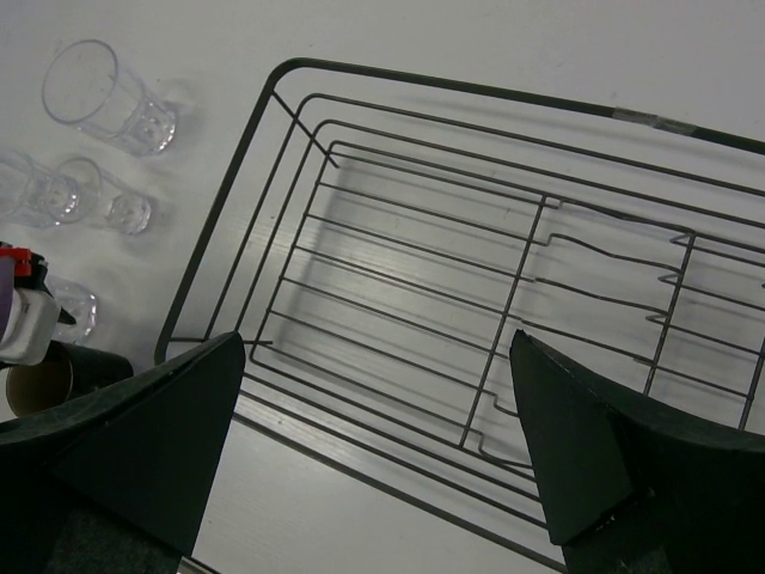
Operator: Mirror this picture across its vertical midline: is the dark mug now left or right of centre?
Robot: Right.
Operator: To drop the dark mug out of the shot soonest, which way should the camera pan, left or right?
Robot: Right.
